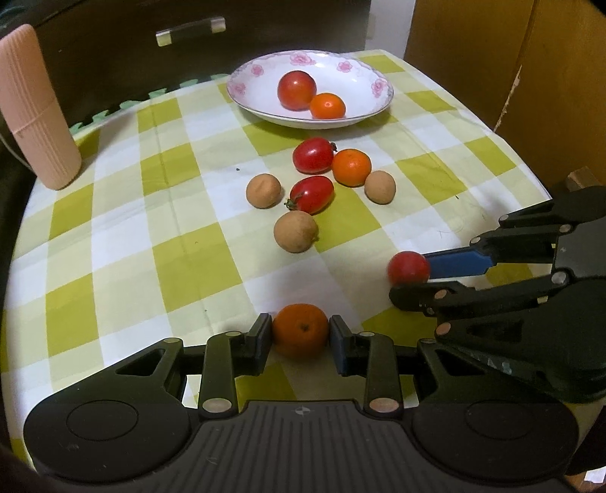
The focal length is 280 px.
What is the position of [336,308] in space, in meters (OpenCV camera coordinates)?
(0.022, 0.033, 0.180)

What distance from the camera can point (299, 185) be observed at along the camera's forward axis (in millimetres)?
206

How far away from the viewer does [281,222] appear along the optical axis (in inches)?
7.34

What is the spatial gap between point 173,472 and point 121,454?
0.013m

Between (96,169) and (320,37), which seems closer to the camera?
(96,169)

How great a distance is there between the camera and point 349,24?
33.3 cm

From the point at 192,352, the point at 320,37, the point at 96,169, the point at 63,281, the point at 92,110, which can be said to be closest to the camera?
the point at 192,352

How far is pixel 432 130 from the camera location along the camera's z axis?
28.4 centimetres

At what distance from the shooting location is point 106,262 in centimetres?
18.5

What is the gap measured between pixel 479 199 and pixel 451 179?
35mm

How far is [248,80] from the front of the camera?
29.0 centimetres

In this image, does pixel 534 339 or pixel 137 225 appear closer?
pixel 534 339

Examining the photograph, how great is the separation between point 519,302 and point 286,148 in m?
0.231

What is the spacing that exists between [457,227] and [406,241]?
0.054 m

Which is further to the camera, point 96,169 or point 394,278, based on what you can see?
point 96,169

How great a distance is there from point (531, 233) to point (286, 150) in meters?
0.215

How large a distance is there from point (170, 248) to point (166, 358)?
132 millimetres

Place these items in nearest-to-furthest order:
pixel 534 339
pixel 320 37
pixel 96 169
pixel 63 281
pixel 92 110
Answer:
pixel 534 339 < pixel 63 281 < pixel 96 169 < pixel 92 110 < pixel 320 37

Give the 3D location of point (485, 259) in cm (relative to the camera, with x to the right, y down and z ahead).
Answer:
(10.7, 0.1, 14.1)

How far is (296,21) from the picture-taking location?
0.307 meters

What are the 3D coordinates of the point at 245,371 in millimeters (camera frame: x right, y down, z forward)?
(-23, 46, 106)

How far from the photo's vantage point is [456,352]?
0.083m

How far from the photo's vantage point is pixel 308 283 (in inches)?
7.42
